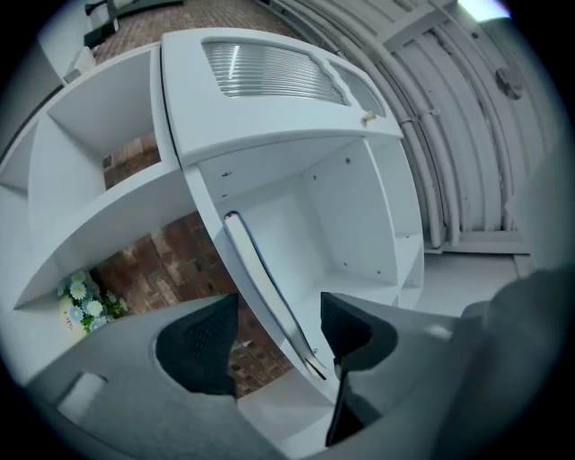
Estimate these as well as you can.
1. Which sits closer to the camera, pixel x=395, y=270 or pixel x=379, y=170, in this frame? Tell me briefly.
Of pixel x=395, y=270 and pixel x=379, y=170, the shallower in depth is pixel x=395, y=270.
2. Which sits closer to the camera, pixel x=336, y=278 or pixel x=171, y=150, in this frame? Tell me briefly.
Of pixel x=336, y=278 and pixel x=171, y=150, the shallower in depth is pixel x=171, y=150.
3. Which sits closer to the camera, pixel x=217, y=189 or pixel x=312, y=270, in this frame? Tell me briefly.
Of pixel x=217, y=189 and pixel x=312, y=270, the shallower in depth is pixel x=217, y=189.
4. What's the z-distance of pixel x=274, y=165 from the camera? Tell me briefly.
In camera coordinates, pixel x=274, y=165 has a depth of 9.2 in.
